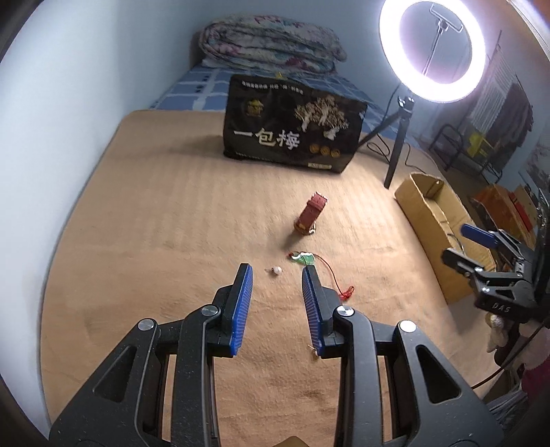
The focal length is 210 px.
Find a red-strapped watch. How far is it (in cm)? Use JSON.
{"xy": [311, 215], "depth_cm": 25.6}
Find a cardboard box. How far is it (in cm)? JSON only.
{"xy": [426, 234], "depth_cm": 30.9}
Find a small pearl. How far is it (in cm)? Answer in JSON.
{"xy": [277, 271], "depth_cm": 24.3}
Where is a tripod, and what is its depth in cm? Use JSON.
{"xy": [395, 162], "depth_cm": 40.0}
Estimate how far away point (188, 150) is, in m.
0.351
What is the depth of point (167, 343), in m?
0.062
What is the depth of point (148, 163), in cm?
31.0
